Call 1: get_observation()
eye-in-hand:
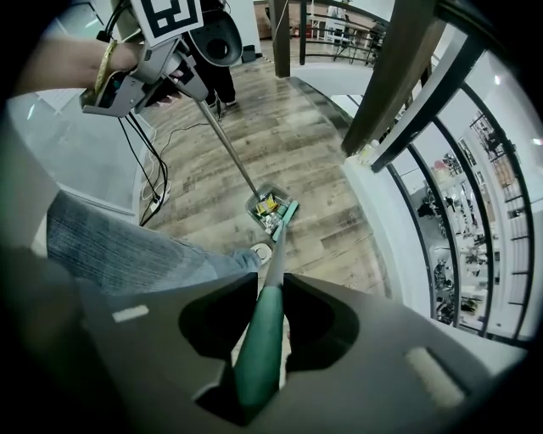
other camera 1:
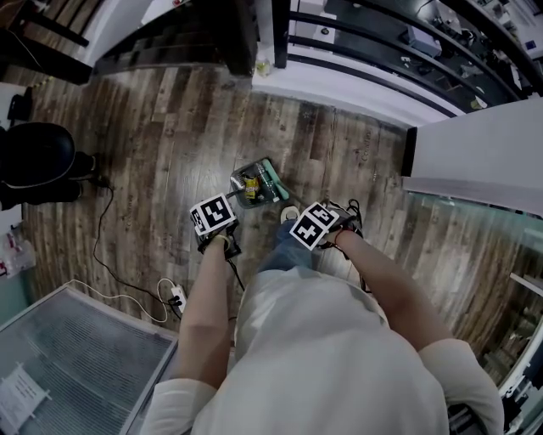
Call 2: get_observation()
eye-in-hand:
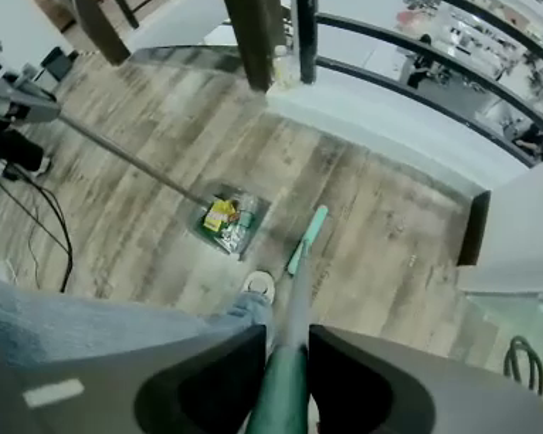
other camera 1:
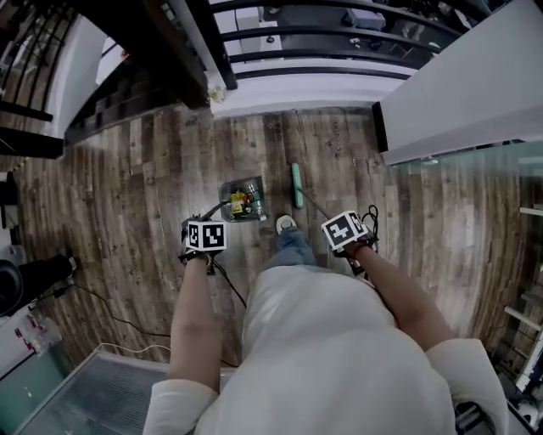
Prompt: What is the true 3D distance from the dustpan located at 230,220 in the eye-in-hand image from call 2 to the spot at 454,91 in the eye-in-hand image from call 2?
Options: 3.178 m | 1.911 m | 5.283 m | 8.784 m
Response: 5.283 m

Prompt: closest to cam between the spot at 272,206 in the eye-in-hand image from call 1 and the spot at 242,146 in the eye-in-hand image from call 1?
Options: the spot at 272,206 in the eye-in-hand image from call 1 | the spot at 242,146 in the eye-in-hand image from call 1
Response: the spot at 272,206 in the eye-in-hand image from call 1

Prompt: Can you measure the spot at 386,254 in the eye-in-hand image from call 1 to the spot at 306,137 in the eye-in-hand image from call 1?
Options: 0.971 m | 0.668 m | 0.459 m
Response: 0.971 m

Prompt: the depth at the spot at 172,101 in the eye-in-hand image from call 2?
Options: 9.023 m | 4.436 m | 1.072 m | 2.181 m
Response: 1.072 m

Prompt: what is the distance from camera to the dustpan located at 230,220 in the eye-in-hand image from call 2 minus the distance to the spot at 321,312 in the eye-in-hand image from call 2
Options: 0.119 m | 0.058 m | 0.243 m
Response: 0.119 m

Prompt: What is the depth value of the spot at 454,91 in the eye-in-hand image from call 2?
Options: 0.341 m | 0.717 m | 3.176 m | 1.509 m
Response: 3.176 m

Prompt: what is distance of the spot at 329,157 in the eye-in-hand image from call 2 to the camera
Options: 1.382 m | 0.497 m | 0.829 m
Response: 0.829 m

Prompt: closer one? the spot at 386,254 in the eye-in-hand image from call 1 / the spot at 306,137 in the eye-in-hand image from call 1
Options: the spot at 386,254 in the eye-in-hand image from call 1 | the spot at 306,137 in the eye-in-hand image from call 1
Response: the spot at 386,254 in the eye-in-hand image from call 1

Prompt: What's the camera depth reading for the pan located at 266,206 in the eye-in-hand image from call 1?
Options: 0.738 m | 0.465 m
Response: 0.738 m

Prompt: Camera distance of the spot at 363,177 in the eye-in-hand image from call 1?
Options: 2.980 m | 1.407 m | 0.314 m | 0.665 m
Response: 0.665 m

